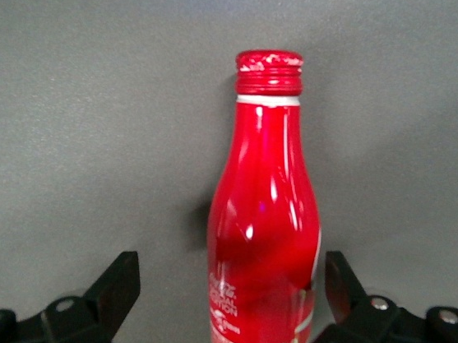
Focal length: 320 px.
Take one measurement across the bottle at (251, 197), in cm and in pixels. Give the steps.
Physical span ≈ 4.2 cm
Edges: (214, 197), (314, 197)
Span in the image = 314 − 214 = 100 px
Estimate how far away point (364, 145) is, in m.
0.165
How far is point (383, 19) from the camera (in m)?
0.154
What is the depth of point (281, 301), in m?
0.125
